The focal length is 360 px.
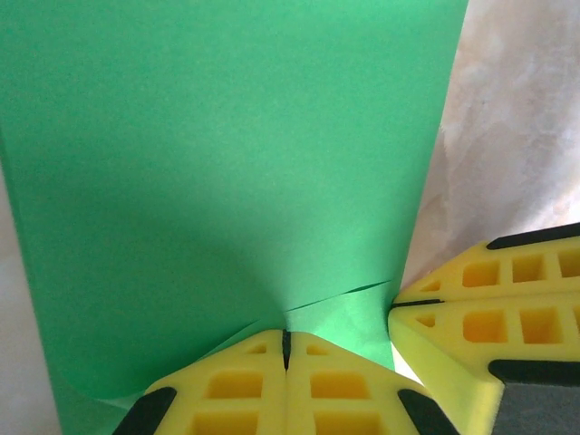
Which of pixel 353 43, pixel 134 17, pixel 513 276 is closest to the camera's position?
pixel 134 17

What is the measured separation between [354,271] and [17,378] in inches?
3.11

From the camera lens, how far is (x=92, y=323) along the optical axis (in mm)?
67

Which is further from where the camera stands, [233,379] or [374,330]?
[374,330]

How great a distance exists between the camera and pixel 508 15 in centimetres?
10.2

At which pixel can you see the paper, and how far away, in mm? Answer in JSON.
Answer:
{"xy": [227, 163], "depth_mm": 70}

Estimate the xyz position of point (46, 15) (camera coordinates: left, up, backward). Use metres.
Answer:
(0.033, 0.028, -0.049)

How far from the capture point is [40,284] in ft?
0.198

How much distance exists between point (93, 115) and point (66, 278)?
2.9 cm

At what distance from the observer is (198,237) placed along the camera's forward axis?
0.072m

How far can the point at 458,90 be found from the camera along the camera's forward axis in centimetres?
10.0

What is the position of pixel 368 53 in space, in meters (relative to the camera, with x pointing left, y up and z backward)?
(-0.019, 0.038, -0.080)

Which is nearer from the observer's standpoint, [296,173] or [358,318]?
[296,173]

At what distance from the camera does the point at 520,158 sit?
131 millimetres

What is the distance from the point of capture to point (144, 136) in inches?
2.40

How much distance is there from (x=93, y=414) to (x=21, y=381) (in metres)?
0.017

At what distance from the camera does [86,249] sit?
6.2cm

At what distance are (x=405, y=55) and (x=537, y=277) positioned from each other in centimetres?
7.2
